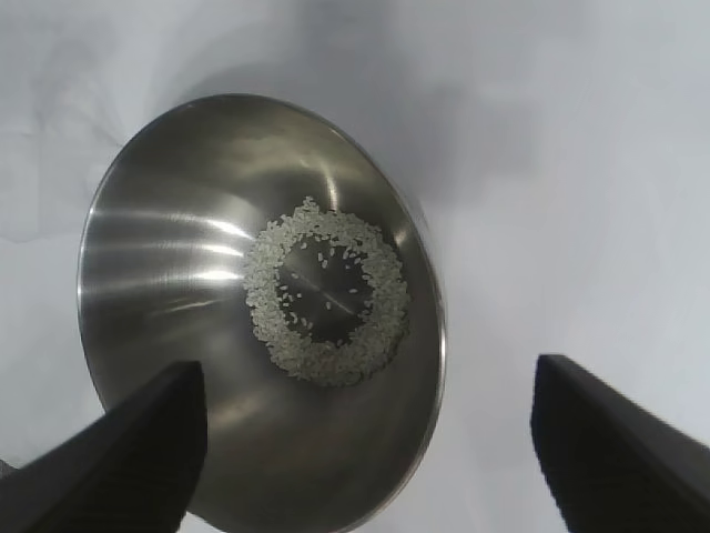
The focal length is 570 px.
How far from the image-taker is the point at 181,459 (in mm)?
107

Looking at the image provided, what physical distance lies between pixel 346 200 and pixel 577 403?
167mm

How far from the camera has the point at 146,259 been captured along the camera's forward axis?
0.23 m

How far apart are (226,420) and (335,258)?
84 millimetres

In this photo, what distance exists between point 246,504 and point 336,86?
0.18m

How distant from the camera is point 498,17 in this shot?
23.4 cm

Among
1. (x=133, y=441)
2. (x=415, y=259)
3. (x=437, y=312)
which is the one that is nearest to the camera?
(x=133, y=441)

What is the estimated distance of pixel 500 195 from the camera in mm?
235

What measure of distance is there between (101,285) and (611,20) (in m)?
0.22

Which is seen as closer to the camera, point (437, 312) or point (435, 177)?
point (437, 312)

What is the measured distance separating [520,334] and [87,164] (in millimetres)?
242

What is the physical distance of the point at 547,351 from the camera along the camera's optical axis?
0.23 m

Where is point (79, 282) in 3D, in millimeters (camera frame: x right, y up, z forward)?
(-102, -11, 210)

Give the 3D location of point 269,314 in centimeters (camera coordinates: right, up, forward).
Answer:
(-4.2, -2.9, 26.8)

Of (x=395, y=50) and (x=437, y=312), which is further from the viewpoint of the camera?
(x=395, y=50)

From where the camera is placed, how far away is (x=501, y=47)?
0.766ft

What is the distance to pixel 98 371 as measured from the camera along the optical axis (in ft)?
0.69

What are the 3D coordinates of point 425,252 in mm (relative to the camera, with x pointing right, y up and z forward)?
(20, 0, 171)

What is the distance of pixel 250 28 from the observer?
274mm

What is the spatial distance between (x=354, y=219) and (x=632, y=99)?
0.391ft

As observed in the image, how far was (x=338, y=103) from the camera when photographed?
25.9 centimetres

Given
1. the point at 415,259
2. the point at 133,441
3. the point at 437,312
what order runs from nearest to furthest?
the point at 133,441, the point at 437,312, the point at 415,259
